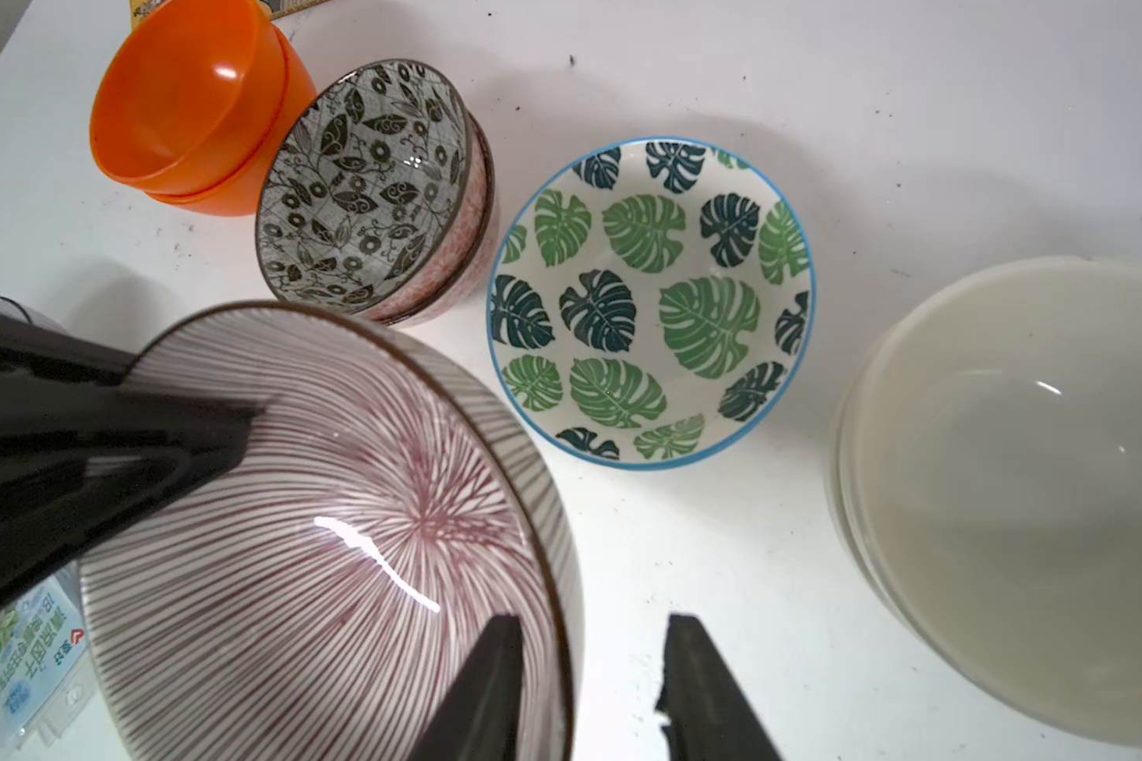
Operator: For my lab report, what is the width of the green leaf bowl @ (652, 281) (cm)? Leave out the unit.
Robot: 12.2
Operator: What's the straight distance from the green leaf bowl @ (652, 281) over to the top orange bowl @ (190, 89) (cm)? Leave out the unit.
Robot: 29.6
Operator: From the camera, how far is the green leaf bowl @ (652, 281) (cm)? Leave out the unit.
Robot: 24.4
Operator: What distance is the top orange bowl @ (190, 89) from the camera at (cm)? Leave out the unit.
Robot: 31.0
